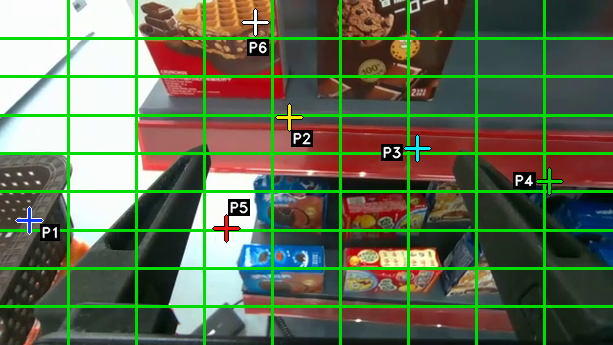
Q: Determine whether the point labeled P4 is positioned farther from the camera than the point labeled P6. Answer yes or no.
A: yes
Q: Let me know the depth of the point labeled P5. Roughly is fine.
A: about 124 cm
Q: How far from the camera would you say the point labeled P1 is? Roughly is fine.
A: about 26 cm
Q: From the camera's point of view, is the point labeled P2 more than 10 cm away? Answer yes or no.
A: yes
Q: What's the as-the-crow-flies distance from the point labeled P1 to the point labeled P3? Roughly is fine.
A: about 33 cm
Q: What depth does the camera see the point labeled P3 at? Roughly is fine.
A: about 24 cm
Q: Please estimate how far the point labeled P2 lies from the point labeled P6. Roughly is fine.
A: about 7 cm
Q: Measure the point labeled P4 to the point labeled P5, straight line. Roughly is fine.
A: about 113 cm
